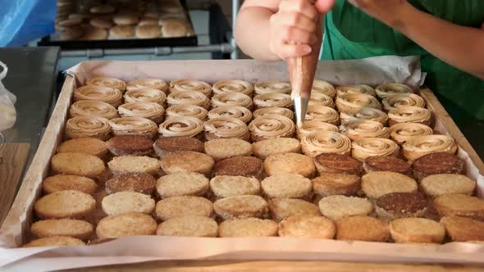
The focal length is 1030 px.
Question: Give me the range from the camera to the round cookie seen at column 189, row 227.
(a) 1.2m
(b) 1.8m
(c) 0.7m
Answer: (a) 1.2m

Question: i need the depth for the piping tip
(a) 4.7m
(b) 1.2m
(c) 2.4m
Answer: (b) 1.2m

